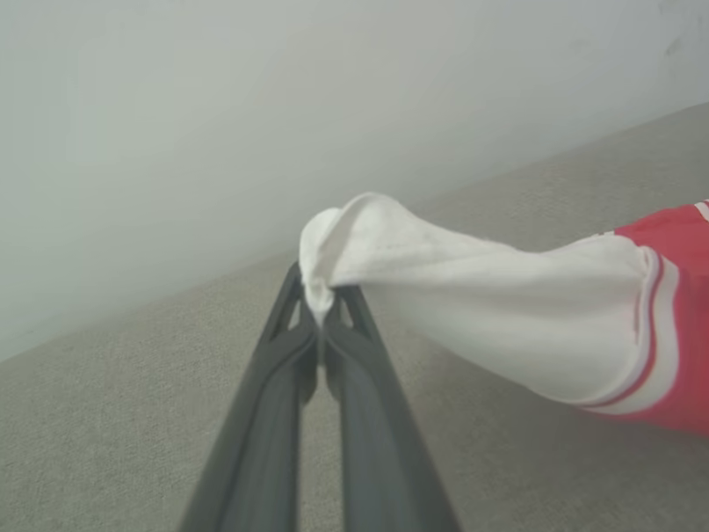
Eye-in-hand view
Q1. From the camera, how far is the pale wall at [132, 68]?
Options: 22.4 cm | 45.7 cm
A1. 45.7 cm

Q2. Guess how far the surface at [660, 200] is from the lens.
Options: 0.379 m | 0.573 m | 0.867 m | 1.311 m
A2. 0.379 m

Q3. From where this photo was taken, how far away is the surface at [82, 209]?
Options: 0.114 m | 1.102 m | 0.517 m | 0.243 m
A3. 0.517 m

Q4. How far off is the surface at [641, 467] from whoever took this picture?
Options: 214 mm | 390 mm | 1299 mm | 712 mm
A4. 214 mm

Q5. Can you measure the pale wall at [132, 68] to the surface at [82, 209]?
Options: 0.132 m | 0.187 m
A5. 0.187 m

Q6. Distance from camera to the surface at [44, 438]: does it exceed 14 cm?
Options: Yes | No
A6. Yes

